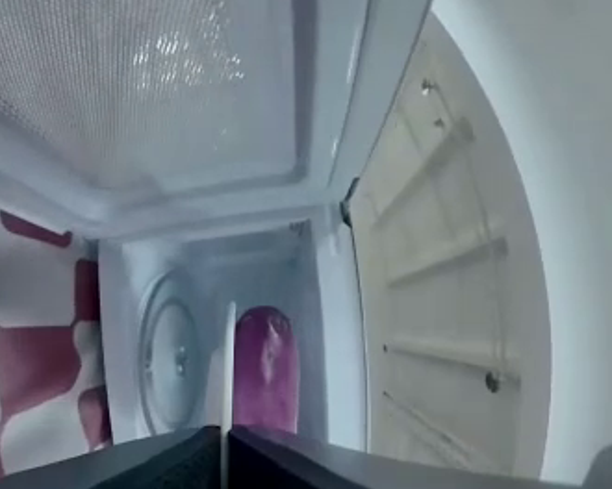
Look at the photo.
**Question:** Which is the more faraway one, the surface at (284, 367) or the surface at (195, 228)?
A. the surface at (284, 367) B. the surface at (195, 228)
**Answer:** B

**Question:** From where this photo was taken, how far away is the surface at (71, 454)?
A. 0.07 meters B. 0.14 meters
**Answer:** B

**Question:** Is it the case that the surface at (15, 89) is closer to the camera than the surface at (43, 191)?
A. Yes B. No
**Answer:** A

